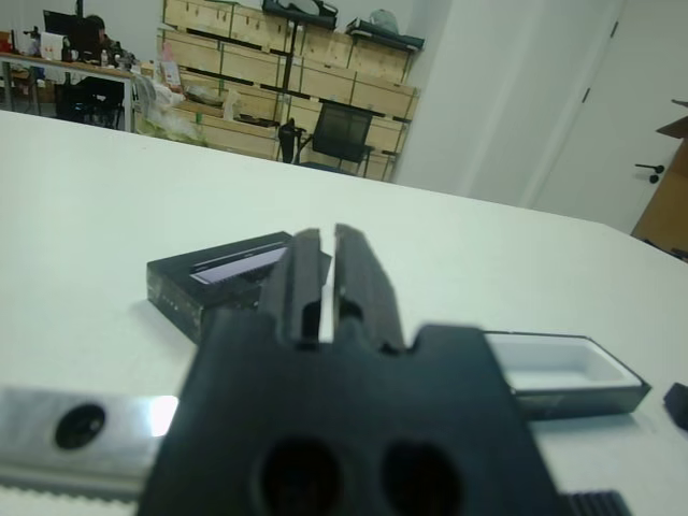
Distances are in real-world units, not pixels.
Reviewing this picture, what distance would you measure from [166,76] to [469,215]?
3066 mm

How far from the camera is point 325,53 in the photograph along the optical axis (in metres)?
2.901

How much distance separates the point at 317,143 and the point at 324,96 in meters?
0.516

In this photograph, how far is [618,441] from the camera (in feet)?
0.561

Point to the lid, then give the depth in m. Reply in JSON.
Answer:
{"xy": [220, 282], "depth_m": 0.180}

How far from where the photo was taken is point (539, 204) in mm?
2951

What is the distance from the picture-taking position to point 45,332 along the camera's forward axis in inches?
6.10

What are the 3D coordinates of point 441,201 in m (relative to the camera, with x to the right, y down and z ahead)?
(0.225, -0.117, 0.632)

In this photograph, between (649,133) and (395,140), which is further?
(395,140)

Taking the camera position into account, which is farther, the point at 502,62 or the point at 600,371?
the point at 502,62

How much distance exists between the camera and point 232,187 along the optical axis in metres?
0.429

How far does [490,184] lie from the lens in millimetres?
3020

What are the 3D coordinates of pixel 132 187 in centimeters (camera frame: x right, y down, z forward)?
(-21.6, -8.0, 34.9)

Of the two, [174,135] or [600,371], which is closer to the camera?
[600,371]

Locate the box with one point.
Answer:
[559,378]

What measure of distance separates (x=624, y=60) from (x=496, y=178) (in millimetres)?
1243

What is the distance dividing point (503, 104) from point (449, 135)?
0.503 meters

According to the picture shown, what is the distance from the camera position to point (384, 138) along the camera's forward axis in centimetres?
303.5

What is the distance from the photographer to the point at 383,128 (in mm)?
2999
